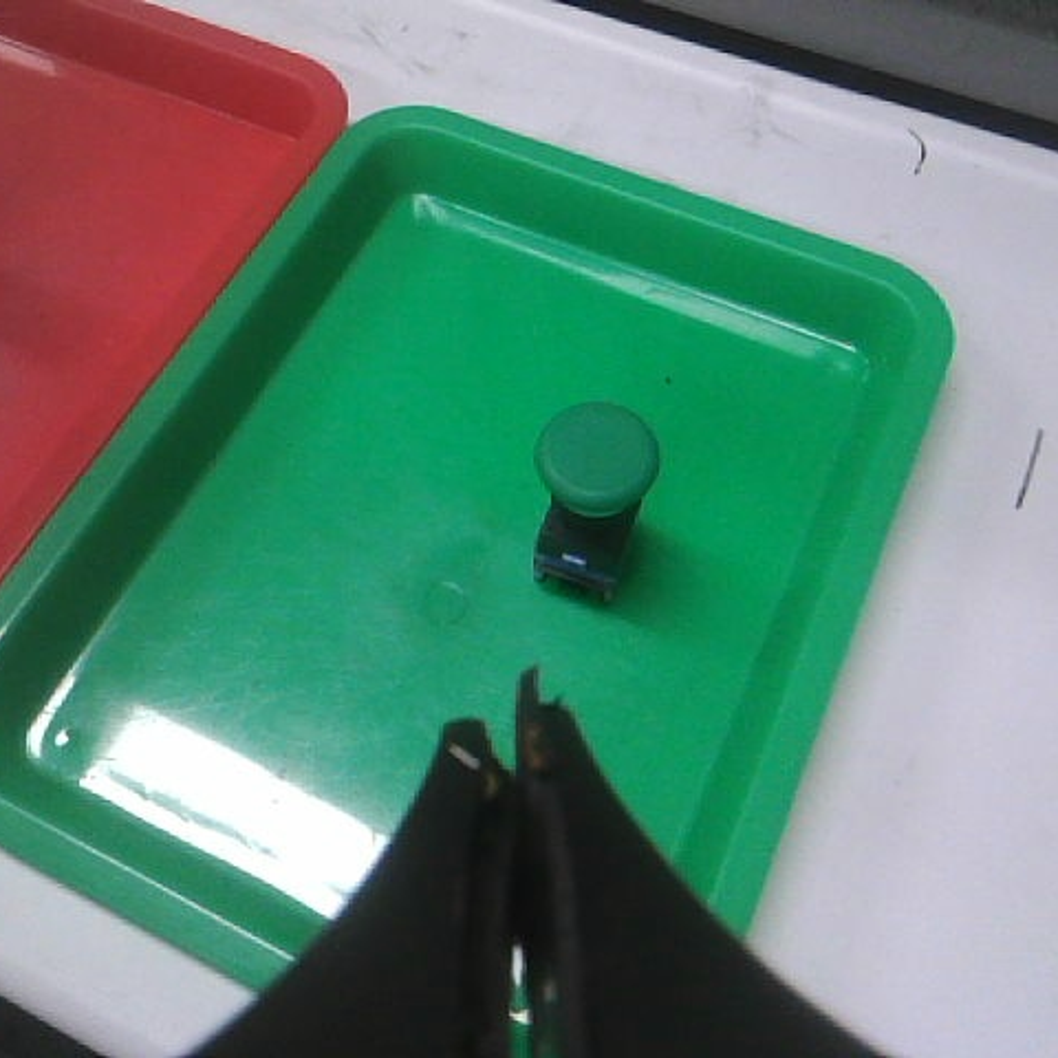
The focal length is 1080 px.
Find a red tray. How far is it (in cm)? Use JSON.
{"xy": [109, 148], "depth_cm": 49.3}
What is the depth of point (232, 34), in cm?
48.7
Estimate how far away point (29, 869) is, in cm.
34.8
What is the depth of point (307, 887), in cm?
34.6
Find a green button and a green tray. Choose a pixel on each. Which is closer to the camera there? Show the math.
Green button: at (598, 452), depth ~ 33.2 cm
Green tray: at (192, 706), depth ~ 37.3 cm
Compare the depths: 33.2 < 37.3
Closer to the camera: green button
